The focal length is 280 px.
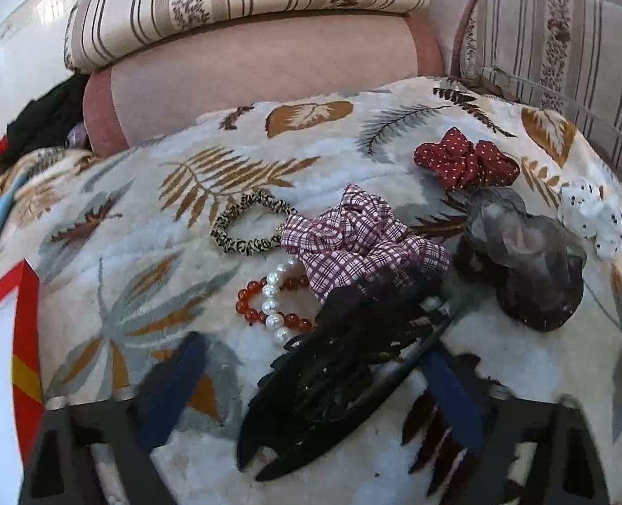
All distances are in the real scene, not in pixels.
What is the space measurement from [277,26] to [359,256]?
1.619 ft

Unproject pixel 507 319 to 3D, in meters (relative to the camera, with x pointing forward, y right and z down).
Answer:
(0.129, 0.114, 0.038)

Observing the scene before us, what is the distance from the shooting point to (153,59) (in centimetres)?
35.2

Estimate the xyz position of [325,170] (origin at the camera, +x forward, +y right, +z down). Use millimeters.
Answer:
(243, 13, -74)

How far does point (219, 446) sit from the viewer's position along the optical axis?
0.100 meters

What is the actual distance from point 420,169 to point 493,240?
0.148 meters

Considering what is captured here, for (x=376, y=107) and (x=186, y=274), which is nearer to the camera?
(x=186, y=274)

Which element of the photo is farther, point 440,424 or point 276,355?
point 276,355

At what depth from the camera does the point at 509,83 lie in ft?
1.268

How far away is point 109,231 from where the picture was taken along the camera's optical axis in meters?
0.208

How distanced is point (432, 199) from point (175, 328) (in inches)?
8.30

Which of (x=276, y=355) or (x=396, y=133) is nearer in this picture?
(x=276, y=355)

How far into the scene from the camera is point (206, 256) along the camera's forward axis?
184 millimetres

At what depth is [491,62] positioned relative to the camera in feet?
1.321

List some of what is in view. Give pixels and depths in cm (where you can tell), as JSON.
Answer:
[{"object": "leopard hair tie", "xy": [247, 221]}, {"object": "red-rimmed white box", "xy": [28, 352]}, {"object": "red dotted scrunchie", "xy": [464, 157], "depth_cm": 20.1}, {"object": "white dotted scrunchie", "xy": [591, 216]}, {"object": "grey scrunchie", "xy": [528, 257], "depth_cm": 9.5}, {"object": "plaid scrunchie", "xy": [355, 238], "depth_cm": 14.4}]

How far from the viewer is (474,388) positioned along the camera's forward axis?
2.57 inches

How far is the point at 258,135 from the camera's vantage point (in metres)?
0.312

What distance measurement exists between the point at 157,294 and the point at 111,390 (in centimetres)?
7.2
